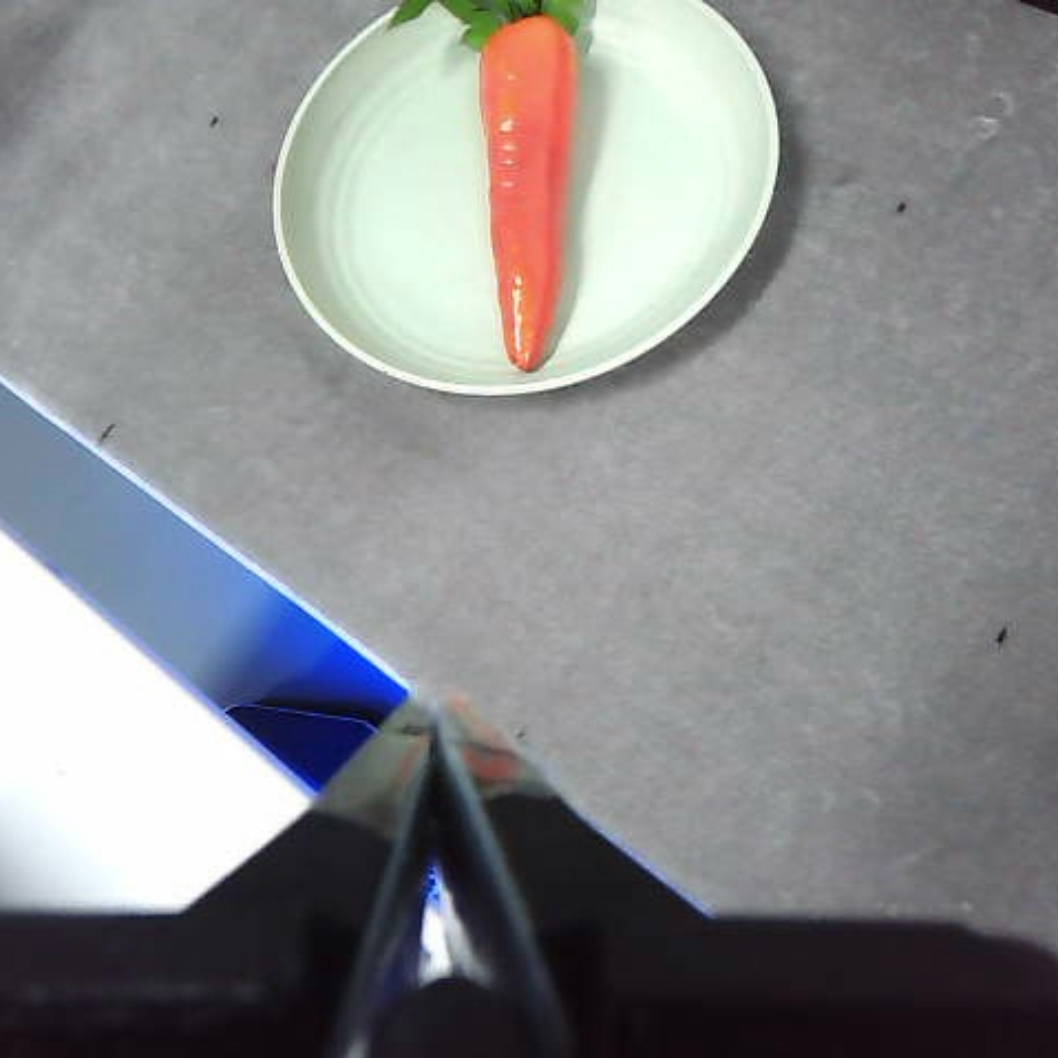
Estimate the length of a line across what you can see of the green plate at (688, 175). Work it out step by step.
Physical size ≈ 19.5 cm
Edges: (275, 216), (773, 183)
Apparent size = √((773 − 275)² + (216 − 183)²) = 499 px
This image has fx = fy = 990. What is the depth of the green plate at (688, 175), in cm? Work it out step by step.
Depth = focal length × physical size ÷ apparent size = 990 × 19.5 ÷ 499 = 38.7 cm
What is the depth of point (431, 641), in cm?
36.7
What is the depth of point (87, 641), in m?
0.400
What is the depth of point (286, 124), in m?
0.453
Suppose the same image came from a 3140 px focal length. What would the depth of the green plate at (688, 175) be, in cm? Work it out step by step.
Depth = focal length × physical size ÷ apparent size = 3140 × 19.5 ÷ 499 = 122.7 cm
